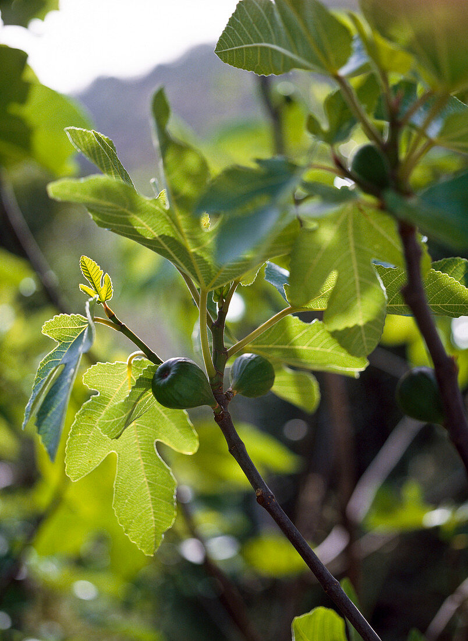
**Question:** How wide do my fingers need to spread to hold the fig tree branch near column 127, row 333?
**Answer:** 0.005 m

**Question:** What would you say the width of the green foliage near column 132, row 448 is?
**Answer:** 0.090 m

**Question:** width of the unripe fig near column 181, row 385?
**Answer:** 0.031 m

**Question:** From this vantage point, how far off is the fig tree branch near column 127, row 333?
**Answer:** 0.462 m

**Question:** Identify whichever of the green foliage near column 132, row 448 and the unripe fig near column 181, row 385 lies farther from the camera.
**Answer:** the green foliage

**Question:** How big is the green foliage near column 132, row 448 along its longest side?
**Answer:** 0.133 m

